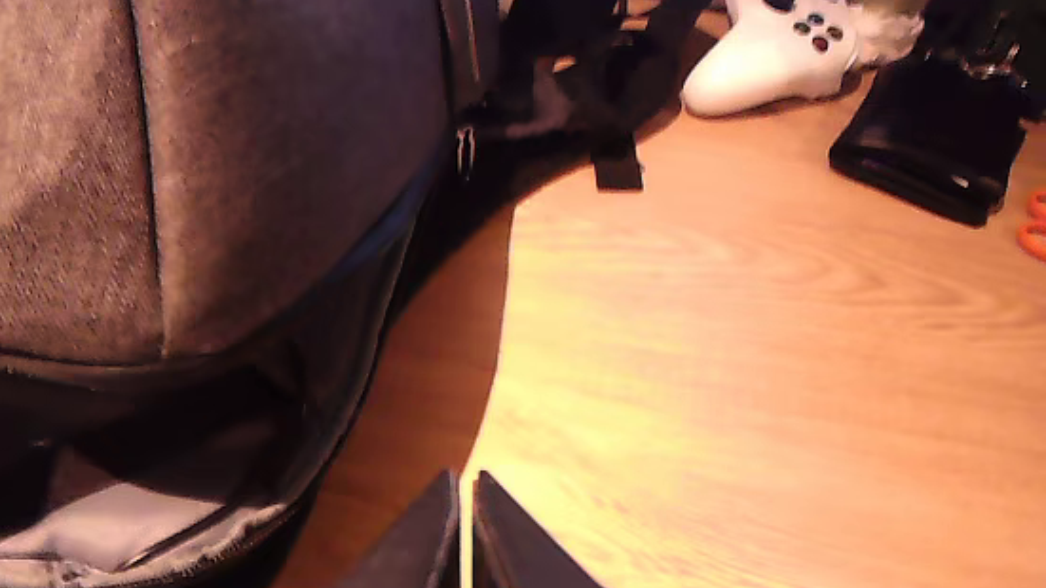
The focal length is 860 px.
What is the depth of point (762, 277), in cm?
45.5
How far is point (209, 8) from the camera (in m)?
0.188
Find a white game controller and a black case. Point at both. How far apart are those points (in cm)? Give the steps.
White game controller: pixel (781, 38), depth: about 51.2 cm
Black case: pixel (942, 143), depth: about 47.9 cm
Difference in the image plane: about 10.3 cm
Depth difference = 51.2 - 47.9 = 3.3 cm
Straight-line distance = sqrt(difference in the image plane^2 + depth difference^2) = sqrt(10.3^2 + 3.3^2) = 10.8 cm
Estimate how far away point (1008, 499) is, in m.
0.376
